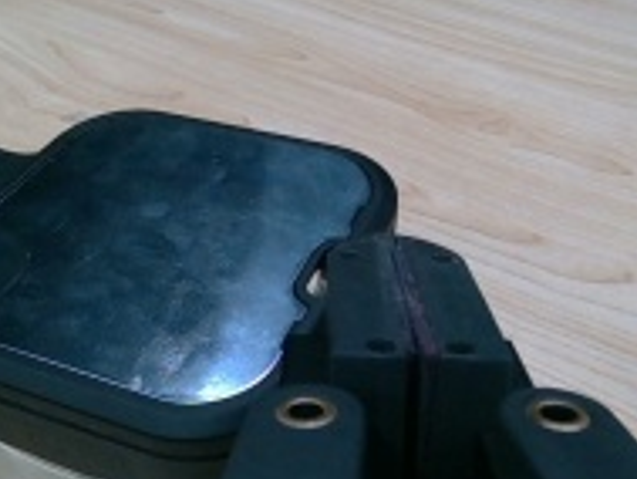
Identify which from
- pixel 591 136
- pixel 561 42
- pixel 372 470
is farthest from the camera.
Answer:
pixel 561 42

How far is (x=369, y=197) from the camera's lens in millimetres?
124

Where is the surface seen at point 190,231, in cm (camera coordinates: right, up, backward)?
(-2.2, 0.1, -12.7)

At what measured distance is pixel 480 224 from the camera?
26.3cm

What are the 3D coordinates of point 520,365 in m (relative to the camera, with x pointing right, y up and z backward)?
(0.023, -0.015, -0.084)

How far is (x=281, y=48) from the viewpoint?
373mm

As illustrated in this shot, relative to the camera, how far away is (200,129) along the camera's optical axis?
15.1 cm

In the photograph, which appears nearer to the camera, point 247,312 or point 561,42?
point 247,312

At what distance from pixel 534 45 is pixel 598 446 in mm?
331

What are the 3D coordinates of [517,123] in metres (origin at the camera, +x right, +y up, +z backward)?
(0.085, 0.049, -0.314)

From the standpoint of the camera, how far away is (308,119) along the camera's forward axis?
32.1 centimetres

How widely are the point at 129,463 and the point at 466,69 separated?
0.944ft

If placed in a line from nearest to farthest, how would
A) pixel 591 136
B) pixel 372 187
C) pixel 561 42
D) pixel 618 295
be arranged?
pixel 372 187, pixel 618 295, pixel 591 136, pixel 561 42

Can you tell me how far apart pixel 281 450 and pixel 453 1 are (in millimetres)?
381

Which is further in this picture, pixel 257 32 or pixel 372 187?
pixel 257 32

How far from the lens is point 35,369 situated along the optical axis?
10.6 centimetres

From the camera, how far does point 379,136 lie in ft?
1.015

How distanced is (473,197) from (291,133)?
84mm

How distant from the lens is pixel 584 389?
206 mm

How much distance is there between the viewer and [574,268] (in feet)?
0.801

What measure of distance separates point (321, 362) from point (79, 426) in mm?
43

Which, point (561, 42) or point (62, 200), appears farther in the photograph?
point (561, 42)

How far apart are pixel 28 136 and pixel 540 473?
0.986 feet
